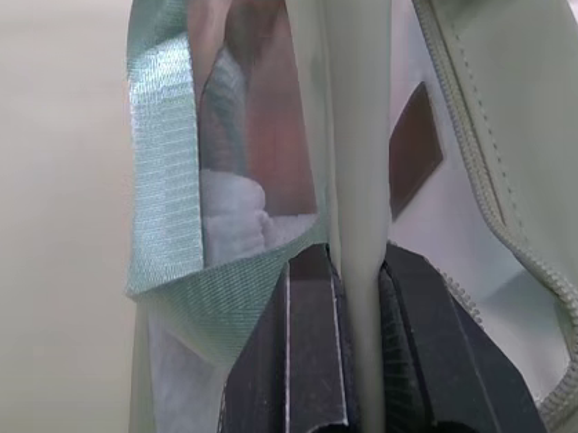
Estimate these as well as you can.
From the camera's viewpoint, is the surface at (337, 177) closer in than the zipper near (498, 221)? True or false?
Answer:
True
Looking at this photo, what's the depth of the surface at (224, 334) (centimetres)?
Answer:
11.7 cm from the camera.
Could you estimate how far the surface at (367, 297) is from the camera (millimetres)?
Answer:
Maybe 78 mm.
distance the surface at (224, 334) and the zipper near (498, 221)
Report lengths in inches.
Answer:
Around 2.5 in.
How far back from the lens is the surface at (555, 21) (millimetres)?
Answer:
The camera is 141 mm from the surface at (555, 21).
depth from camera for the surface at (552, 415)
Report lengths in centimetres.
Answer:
Around 8.3 cm.
